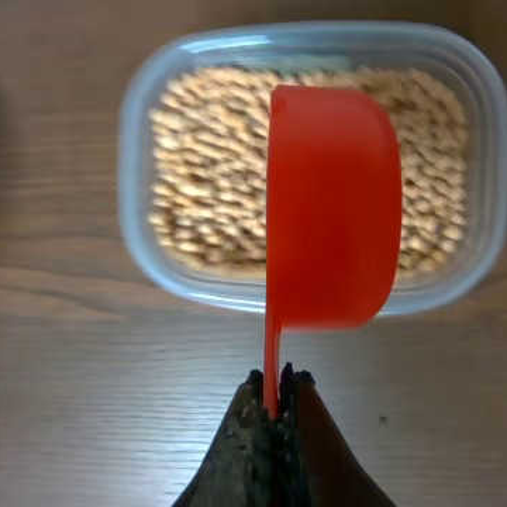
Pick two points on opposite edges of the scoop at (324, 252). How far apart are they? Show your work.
Physical size: about 2.8 cm
Edge pixels: (267, 252), (398, 254)
Size in pixels = sqrt((398 - 267)^2 + (254 - 252)^2) = 131 px
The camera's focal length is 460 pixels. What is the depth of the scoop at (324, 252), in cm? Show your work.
Depth = focal length * physical size / size in pixels = 460 * 2.8 / 131 = 9.8 cm
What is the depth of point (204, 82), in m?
0.202
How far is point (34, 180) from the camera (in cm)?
28.5
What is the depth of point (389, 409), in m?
0.259
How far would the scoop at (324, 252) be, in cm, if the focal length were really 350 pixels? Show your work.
Depth = focal length * physical size / size in pixels = 350 * 2.8 / 131 = 7.5 cm
